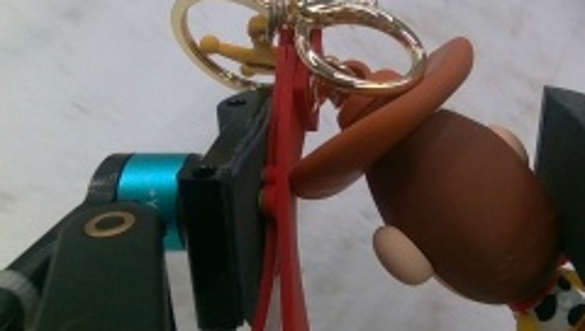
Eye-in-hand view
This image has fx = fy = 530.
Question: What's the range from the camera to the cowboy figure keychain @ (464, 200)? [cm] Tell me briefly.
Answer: The distance between the lens and the cowboy figure keychain @ (464, 200) is 8.6 centimeters.

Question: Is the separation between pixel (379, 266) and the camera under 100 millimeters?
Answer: No.

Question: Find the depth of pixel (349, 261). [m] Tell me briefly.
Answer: Pixel (349, 261) lies at roughly 0.150 meters from the camera.

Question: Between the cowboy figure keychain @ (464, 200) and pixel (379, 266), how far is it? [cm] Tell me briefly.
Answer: Measured point to point, pixel (379, 266) and the cowboy figure keychain @ (464, 200) are 6.7 centimeters apart.

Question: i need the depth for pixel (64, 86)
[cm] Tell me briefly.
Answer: The distance from the camera to pixel (64, 86) is 17.7 centimeters.

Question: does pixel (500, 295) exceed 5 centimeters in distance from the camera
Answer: Yes.

